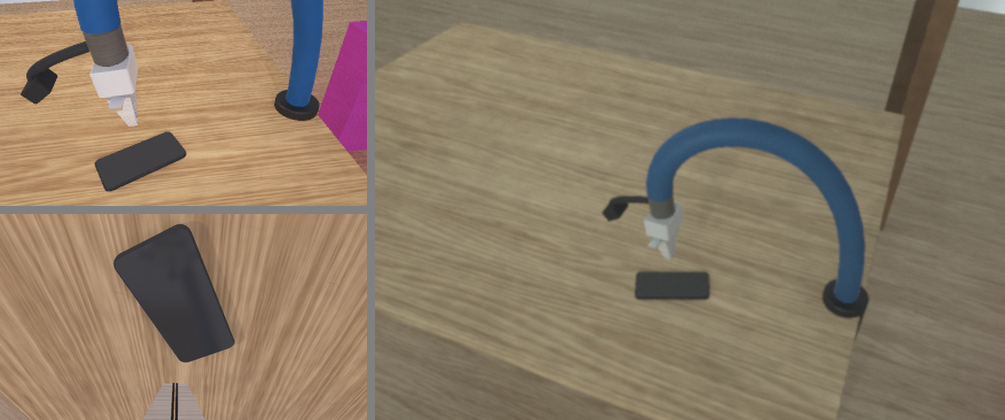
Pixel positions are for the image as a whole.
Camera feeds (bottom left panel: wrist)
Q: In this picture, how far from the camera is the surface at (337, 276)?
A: The camera is 18.6 centimetres from the surface at (337, 276).
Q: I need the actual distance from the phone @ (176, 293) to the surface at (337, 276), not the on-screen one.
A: 16.3 centimetres
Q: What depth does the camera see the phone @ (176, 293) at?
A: Maybe 17.8 centimetres.
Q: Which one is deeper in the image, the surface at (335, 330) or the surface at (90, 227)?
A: The surface at (335, 330) is more distant.
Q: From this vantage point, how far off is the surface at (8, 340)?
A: Roughly 21.1 centimetres.
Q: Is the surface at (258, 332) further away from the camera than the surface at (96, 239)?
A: yes
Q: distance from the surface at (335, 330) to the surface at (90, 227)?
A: They're about 28.9 centimetres apart.
